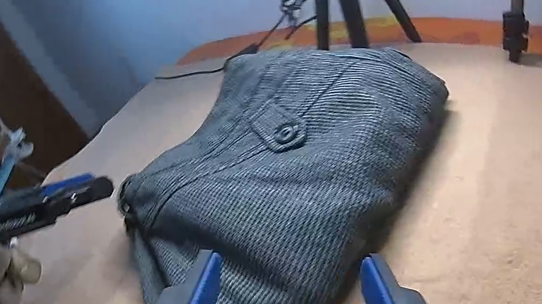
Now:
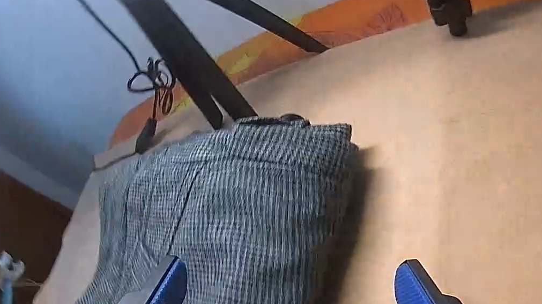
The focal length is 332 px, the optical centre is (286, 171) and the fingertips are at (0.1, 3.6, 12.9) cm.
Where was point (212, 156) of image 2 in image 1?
[366, 58]
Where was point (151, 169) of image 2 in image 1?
[303, 55]
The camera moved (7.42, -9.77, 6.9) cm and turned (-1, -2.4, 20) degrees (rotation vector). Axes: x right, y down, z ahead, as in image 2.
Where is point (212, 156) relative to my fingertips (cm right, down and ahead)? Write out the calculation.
Same point in image 1: (366, 58)
Lens distortion: too large to triangulate
Depth ≈ 16.7 cm
Right of the camera = (x - centre x) · depth / focal length = (212 - 286) · 16.7 / 332 = -3.7 cm
Down from the camera = (y - centre y) · depth / focal length = (156 - 171) · 16.7 / 332 = -0.8 cm
From the fingertips = (right, down, depth) - fingertips = (-3.7, -0.8, 16.7) - (0.1, 3.6, 12.9) = (-3.8, -4.4, 3.8) cm
Between the fingers? no
